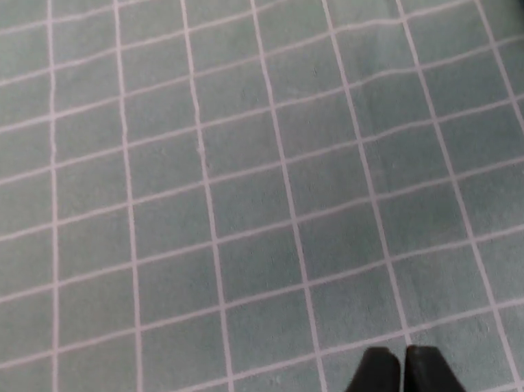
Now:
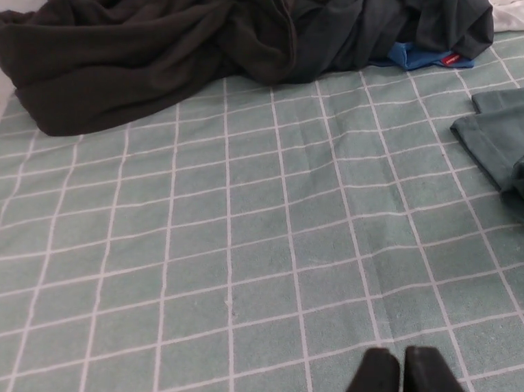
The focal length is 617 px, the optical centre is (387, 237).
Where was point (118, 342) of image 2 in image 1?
[85, 201]
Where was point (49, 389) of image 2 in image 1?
[22, 258]
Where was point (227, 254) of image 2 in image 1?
[191, 85]
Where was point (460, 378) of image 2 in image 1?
[465, 240]
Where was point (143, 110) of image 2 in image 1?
out of view
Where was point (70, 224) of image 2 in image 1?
[2, 48]
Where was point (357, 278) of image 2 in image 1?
[345, 115]
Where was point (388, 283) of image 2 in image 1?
[381, 122]
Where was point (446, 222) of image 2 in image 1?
[450, 33]
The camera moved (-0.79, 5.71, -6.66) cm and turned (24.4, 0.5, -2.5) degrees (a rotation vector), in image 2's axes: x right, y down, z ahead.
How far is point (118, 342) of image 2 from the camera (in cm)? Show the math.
Same point in image 1: (85, 201)
Lens distortion: small
With the camera's turn undone = (85, 201) rotated by (-24.4, -0.5, 2.5) degrees = (54, 460)
Disparity in y = 460 - 342 = 118 px
Pixels from centre = 460 - 237 = 223 px
Depth = (focal length × move down - pixels from centre × move ahead) / disparity = (617 × 5.71 - 223 × (-6.66)) / 118 = (3523.07 - (-1485.18)) / 118 = 5008.25 / 118 = 42.4 cm
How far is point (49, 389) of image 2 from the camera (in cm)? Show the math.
Same point in image 1: (22, 258)
Lens distortion: small
With the camera's turn undone = (22, 258) rotated by (-24.4, -0.5, 2.5) degrees = (-33, 524)
Disparity in y = 524 - 389 = 135 px
Pixels from centre = 524 - 237 = 287 px
Depth = (focal length × move down - pixels from centre × move ahead) / disparity = (617 × 5.71 - 287 × (-6.66)) / 135 = (3523.07 - (-1911.42)) / 135 = 5434.49 / 135 = 40.3 cm
